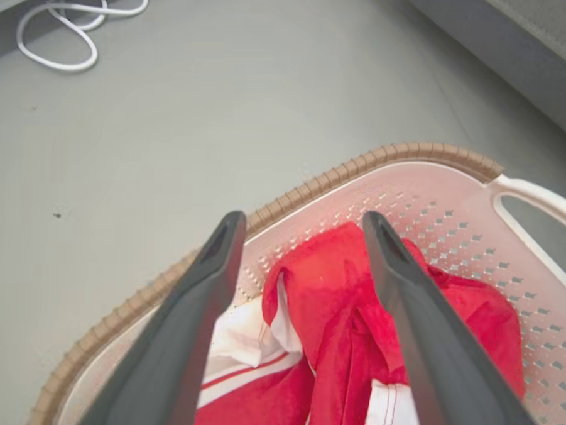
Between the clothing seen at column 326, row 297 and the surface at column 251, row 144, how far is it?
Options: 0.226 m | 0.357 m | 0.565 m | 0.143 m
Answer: 0.226 m
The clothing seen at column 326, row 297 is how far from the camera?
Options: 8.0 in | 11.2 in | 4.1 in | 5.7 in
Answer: 8.0 in
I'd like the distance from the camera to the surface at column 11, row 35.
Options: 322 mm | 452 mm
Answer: 452 mm
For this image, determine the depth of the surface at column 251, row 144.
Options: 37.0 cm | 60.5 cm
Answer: 37.0 cm
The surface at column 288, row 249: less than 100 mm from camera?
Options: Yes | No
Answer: No
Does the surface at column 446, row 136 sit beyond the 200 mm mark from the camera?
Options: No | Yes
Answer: Yes
